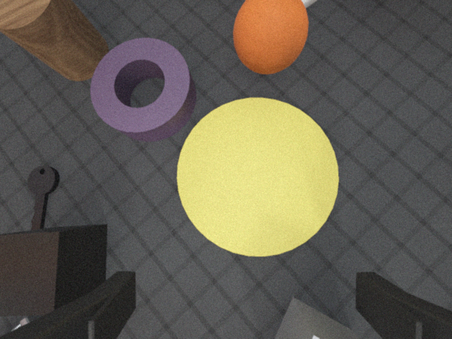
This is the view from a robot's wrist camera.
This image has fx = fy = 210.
Where's the cylinder relative to the claw, left or right?
A) right
B) left
B) left
Q: lateral offset of the coaster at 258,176 from the end effector's fingertips. (Unit: centimetres)
1.0 centimetres right
Quick one: gripper-relative move to the ball, all three components?
A) 1.3 centimetres right, 12.7 centimetres down, 0.6 centimetres forward
B) 1.3 centimetres right, 12.7 centimetres up, 0.6 centimetres forward
B) 1.3 centimetres right, 12.7 centimetres up, 0.6 centimetres forward
How far is the coaster from the tool's pointing line, up or down, in the wrist camera image?
A) 5.4 centimetres up
B) 5.4 centimetres down
A) 5.4 centimetres up
How far does the hand have to reach forward to get level with the point at 7,157?
A) 16.1 centimetres
B) 30.1 centimetres
C) 4.6 centimetres
D) 8.7 centimetres
C) 4.6 centimetres
Relative to the gripper's current aim, how far over and up or down is the block seen at 50,268?
A) 9.1 centimetres right, 1.4 centimetres up
B) 9.1 centimetres left, 1.4 centimetres up
B) 9.1 centimetres left, 1.4 centimetres up
How far ahead of the fingertips is the roll of tape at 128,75, measured along the gripper's pointing direction?
A) 6.4 centimetres
B) 2.2 centimetres
C) 10.8 centimetres
D) 3.8 centimetres
D) 3.8 centimetres
